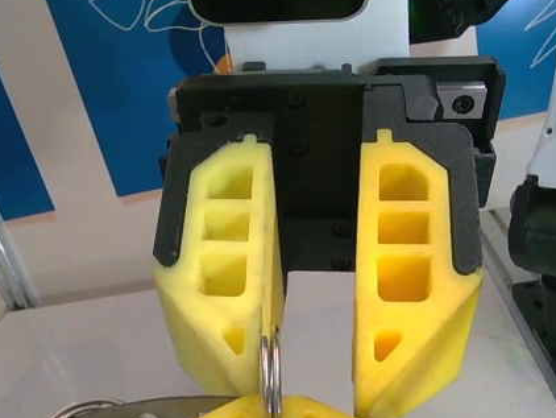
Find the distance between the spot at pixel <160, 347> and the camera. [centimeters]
I'd say 60.1 cm.
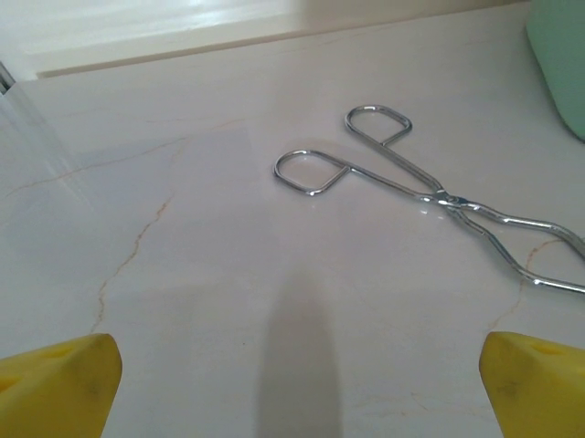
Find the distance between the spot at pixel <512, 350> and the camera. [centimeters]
I'd say 8.1 cm.
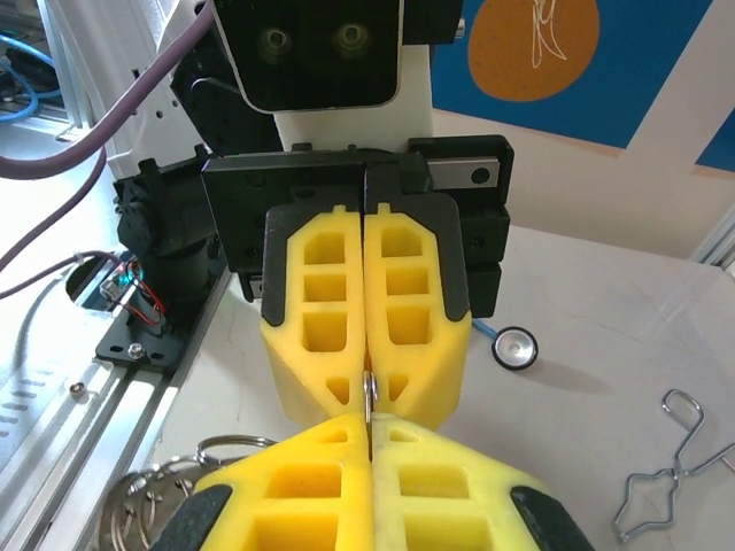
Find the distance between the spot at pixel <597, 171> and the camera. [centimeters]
I'd say 67.2 cm.
